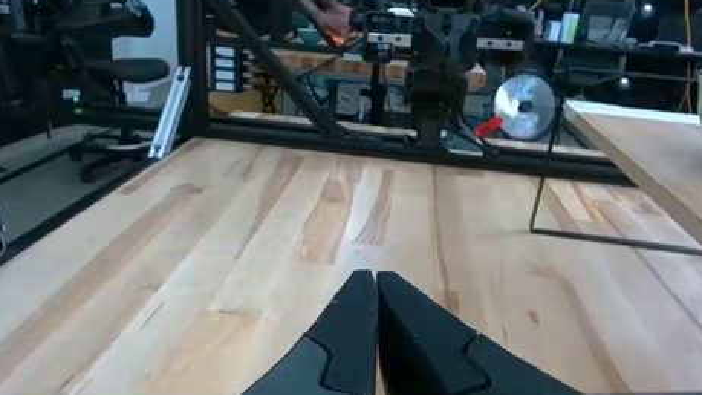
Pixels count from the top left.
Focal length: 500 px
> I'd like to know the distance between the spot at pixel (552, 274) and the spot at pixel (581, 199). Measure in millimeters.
About 228 millimeters.
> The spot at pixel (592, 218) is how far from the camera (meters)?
Roughly 0.614 meters from the viewpoint.
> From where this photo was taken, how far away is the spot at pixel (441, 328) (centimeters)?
It's roughly 7.6 centimeters from the lens.
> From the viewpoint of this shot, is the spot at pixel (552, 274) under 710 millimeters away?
Yes
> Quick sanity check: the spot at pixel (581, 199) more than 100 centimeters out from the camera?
No
